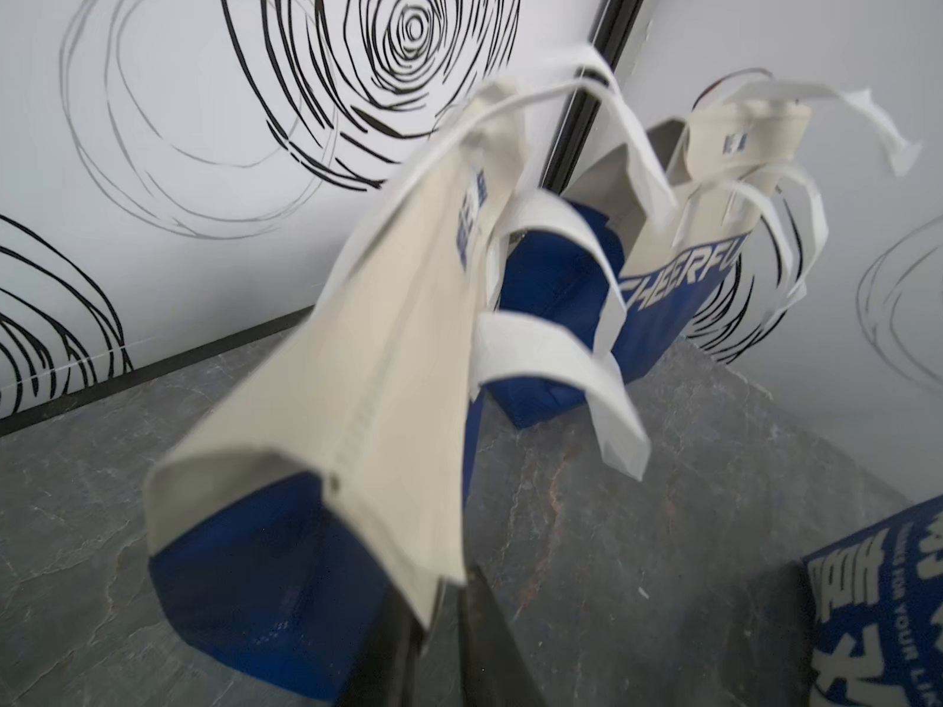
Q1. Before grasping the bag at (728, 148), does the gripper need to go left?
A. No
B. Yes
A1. A

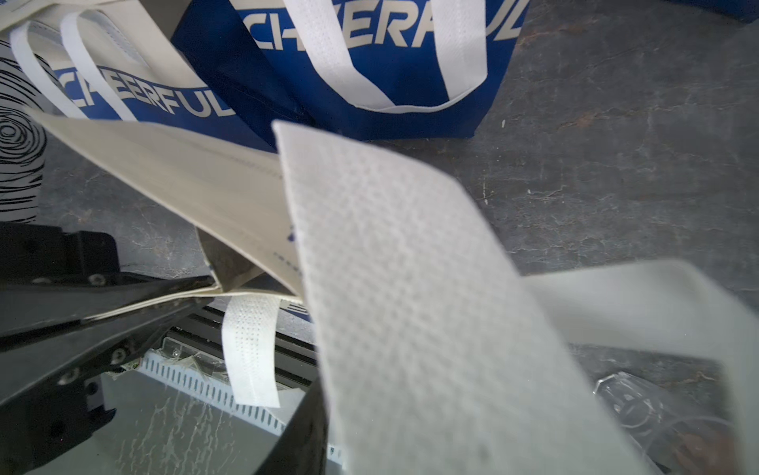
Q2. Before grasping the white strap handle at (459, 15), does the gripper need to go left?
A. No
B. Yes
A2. A

